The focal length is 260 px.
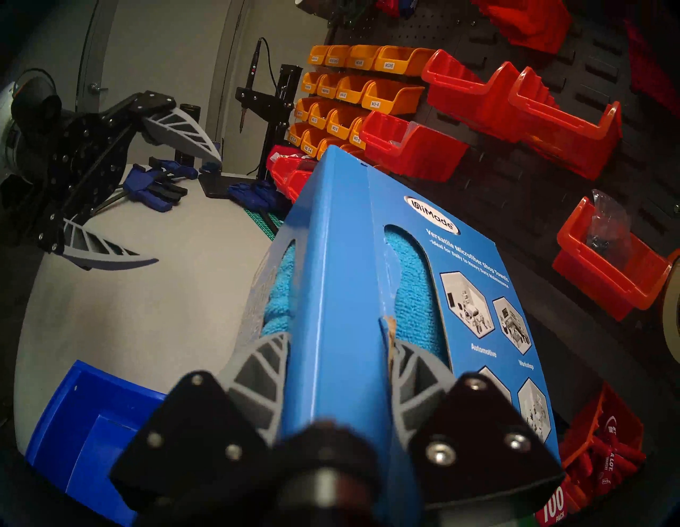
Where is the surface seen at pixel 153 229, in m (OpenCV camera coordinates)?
(-0.358, -0.064, 0.475)

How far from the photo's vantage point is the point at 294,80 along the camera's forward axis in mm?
634

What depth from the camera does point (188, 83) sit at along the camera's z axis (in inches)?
67.81

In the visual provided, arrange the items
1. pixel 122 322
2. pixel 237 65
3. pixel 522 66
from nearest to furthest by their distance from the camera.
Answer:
pixel 122 322 → pixel 522 66 → pixel 237 65

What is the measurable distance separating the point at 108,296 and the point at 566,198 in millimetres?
652

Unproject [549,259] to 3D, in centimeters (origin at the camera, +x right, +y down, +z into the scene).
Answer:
(30.7, -0.3, 33.3)

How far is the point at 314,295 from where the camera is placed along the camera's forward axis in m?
0.098

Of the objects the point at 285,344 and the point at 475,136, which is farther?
the point at 475,136

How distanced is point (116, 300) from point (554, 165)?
2.107 ft

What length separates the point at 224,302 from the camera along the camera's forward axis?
0.389 meters

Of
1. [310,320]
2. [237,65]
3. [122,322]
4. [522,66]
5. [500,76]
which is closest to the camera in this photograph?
[310,320]

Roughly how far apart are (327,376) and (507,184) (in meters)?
0.429

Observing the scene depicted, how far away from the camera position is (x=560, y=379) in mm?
302

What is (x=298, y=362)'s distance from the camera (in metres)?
0.082

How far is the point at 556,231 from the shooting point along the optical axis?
1.063 feet

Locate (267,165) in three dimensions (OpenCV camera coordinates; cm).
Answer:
(-19.1, -26.8, 70.6)

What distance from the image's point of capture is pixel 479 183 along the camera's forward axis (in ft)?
1.346

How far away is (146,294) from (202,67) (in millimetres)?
2168

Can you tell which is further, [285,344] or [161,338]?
[161,338]

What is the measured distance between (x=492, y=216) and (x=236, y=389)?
0.446 metres

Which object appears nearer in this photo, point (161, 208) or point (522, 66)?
point (522, 66)

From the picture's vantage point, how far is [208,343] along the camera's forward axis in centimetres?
32.3

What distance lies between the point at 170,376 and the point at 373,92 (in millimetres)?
594
